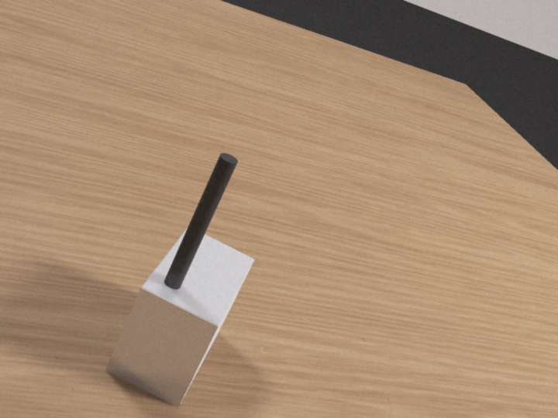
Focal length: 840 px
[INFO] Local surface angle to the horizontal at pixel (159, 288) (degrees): 0
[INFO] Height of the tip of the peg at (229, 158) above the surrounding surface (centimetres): 6
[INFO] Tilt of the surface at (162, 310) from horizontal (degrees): 90
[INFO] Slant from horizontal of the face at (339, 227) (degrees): 0
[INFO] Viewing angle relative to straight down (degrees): 65
